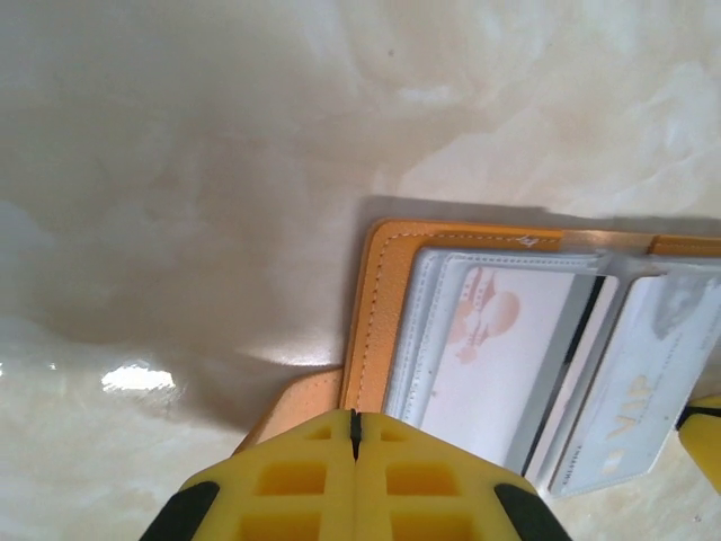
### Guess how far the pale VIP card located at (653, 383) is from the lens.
15.3 cm.

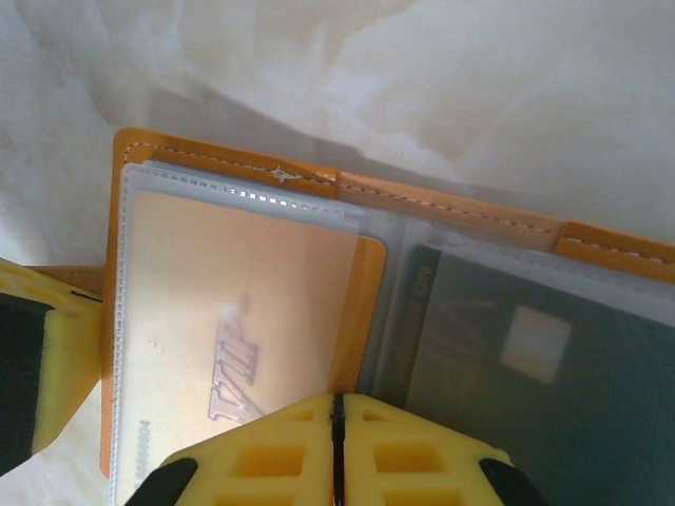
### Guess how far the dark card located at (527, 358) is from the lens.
7.5 cm.

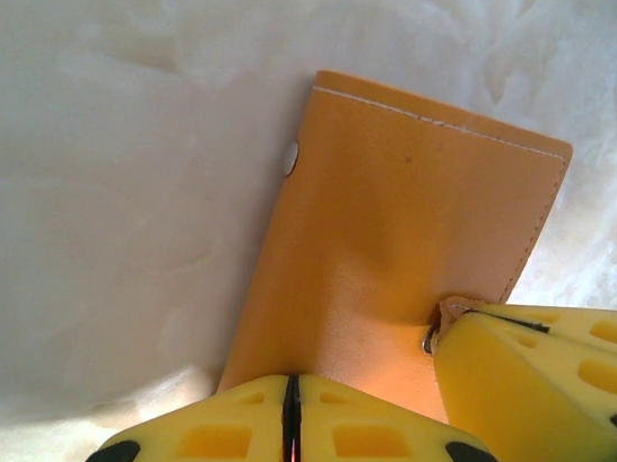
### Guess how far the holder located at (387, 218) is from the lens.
8.5 cm.

